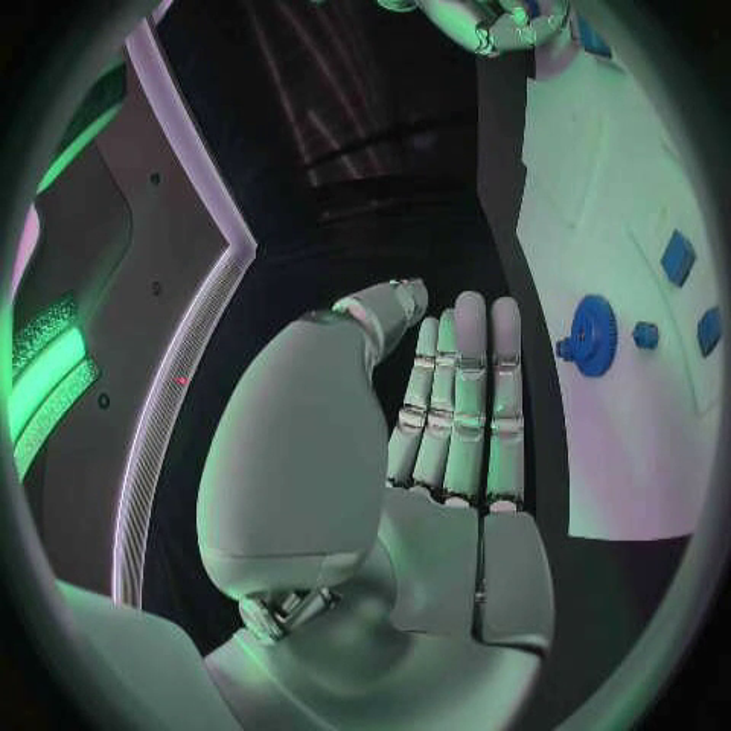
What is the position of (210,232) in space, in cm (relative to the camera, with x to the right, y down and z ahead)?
(-116.3, -78.4, 113.1)

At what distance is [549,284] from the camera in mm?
204

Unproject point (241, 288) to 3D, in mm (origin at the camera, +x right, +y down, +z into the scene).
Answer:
(-928, -447, 1293)

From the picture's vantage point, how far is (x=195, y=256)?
1.064m

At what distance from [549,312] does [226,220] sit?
1.887m

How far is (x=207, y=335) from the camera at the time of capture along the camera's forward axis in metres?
1.186

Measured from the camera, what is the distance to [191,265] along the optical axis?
104.6cm

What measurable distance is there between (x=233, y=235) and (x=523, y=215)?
5.864 feet

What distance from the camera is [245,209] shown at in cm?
134.8

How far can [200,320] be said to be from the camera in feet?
3.712

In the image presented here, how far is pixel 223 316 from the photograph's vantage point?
1246 mm

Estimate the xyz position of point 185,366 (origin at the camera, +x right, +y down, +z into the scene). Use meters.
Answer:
(-1.239, 0.006, 1.060)

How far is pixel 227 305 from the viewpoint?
1.279m

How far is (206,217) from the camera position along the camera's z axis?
1.085 meters
